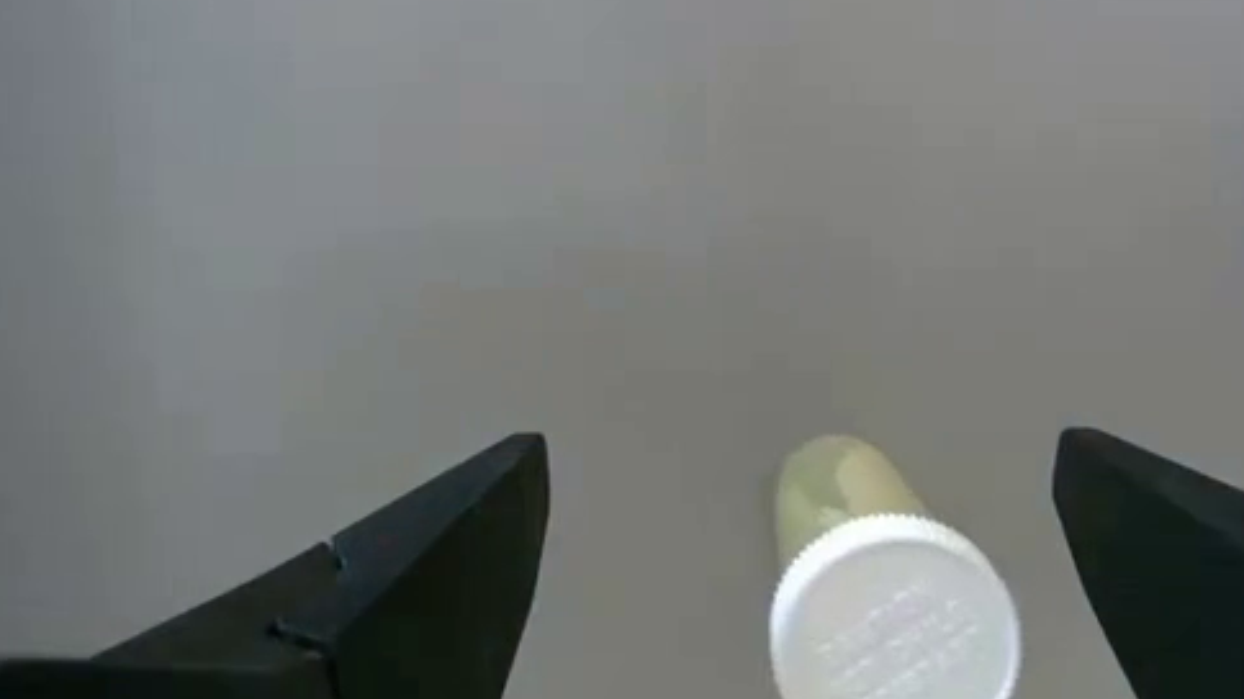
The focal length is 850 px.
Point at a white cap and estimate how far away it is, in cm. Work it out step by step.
Location: (893, 610)
Edge pixels: (772, 641), (1021, 641)
Size in pixels = 1021 - 772 = 249 px
Real size ≈ 2.5 cm
Depth = focal length * real size / size in pixels = 850 * 2.5 / 249 = 8.5 cm
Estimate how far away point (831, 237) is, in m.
0.151
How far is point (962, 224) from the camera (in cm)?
15.0
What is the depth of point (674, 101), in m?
0.149
